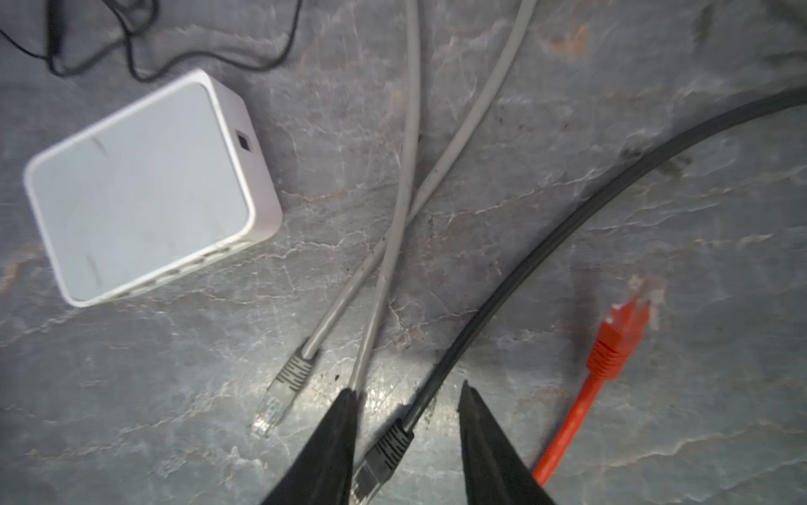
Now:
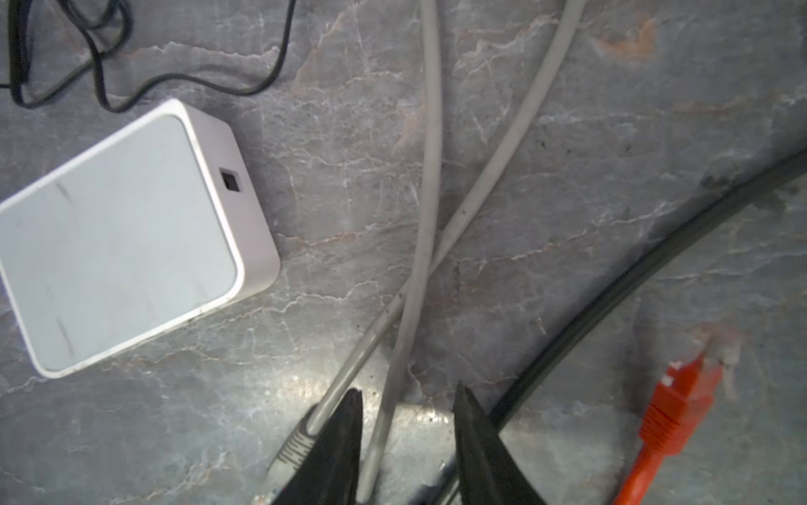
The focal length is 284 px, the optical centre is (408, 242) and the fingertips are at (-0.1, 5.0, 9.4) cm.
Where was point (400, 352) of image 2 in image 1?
[381, 289]
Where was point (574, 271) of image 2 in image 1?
[524, 223]
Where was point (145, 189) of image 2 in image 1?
[172, 144]
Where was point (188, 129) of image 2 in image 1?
[211, 95]
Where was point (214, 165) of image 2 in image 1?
[232, 127]
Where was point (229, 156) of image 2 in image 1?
[243, 122]
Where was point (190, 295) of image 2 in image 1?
[207, 233]
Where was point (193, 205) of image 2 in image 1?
[214, 158]
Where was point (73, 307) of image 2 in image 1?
[104, 244]
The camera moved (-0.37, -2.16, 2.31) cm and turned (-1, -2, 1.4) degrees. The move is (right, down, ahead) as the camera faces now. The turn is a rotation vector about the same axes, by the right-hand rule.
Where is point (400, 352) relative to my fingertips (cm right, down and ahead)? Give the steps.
Match in image 1: (381, 289)
Lens distortion: small
Corrected for the turn = (381, 289) rotated by (1, 2, -1.4) degrees = (392, 284)
Parallax in y = 284 - 352 = -68 px
Pixels from centre = 284 - 242 = 42 px
Depth = (focal length × move down - pixels from centre × move ahead) / parallax = (284 × (-2.16) - 42 × 2.31) / (-68) = (-613.44 - 97.02) / (-68) = -710.46 / (-68) = 10.4 cm
Right of the camera ≈ -0.3 cm
Down from the camera ≈ 3.8 cm
Offset = (right, down, depth) - fingertips = (-0.3, 3.8, 10.4) - (-0.1, 5.0, 9.4) = (-0.2, -1.2, 1.0) cm
Is that point where the fingertips would close? maybe
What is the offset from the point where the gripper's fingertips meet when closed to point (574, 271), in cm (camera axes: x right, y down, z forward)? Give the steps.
Match in image 1: (524, 223)
Lens distortion: small
Corrected for the turn = (524, 223) rotated by (1, 2, -1.4) degrees = (535, 215)
Parallax in y = 215 - 271 = -56 px
Pixels from centre = 215 - 242 = -27 px
Depth = (focal length × move down - pixels from centre × move ahead) / parallax = (284 × (-2.16) - (-27) × 2.31) / (-56) = (-613.44 - (-62.37)) / (-56) = -551.07 / (-56) = 9.8 cm
Right of the camera = (x - centre x) × depth / focal length = (574 - 408) × 9.8 / 284 = 5.7 cm
Down from the camera = (y - centre y) × depth / focal length = (271 - 242) × 9.8 / 284 = 1.0 cm
Offset = (right, down, depth) - fingertips = (5.7, 1.0, 9.8) - (-0.1, 5.0, 9.4) = (5.8, -4.0, 0.4) cm
Is that point where the fingertips would close? no
